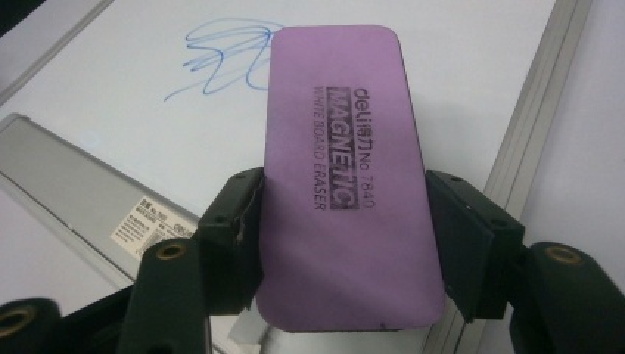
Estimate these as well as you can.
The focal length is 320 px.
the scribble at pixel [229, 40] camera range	26.5 centimetres
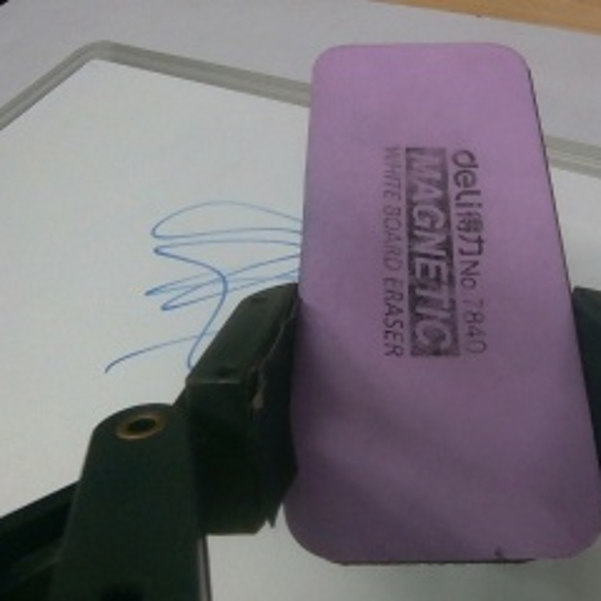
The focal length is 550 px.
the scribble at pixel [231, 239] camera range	24.7 centimetres
